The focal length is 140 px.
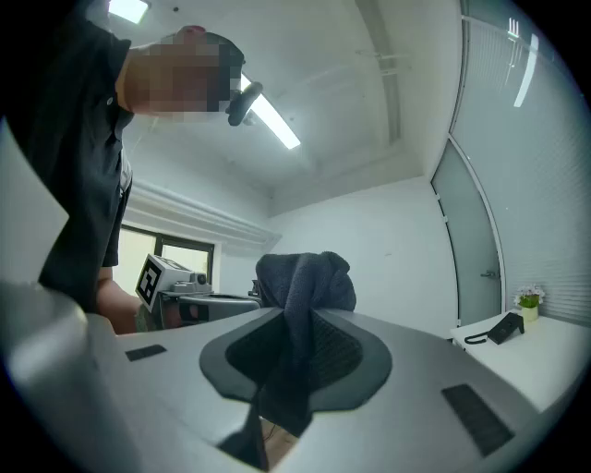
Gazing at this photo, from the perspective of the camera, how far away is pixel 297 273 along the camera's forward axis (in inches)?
4.27

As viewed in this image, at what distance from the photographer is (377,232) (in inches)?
73.49

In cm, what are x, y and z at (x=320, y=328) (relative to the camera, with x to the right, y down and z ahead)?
(1.7, 6.4, 8.6)

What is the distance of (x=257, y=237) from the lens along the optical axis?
2636 mm

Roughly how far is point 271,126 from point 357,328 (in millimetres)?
1806

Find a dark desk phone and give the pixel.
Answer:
(500,328)

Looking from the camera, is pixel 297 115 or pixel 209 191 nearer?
pixel 297 115

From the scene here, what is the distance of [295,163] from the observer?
2.598 meters

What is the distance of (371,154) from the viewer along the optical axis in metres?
2.192

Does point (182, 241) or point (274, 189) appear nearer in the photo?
point (182, 241)

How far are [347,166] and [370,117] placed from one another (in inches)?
37.68

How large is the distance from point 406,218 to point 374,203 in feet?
1.740

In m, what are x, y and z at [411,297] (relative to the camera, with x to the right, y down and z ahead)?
(1.493, 0.795, 1.426)

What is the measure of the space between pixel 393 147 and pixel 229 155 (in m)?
3.028

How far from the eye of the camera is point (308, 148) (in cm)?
232.4

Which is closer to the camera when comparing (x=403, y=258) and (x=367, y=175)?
(x=403, y=258)

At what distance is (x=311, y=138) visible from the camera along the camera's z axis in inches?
83.57

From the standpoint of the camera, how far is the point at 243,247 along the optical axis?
2.524m

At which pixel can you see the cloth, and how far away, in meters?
(304, 283), 0.104 meters
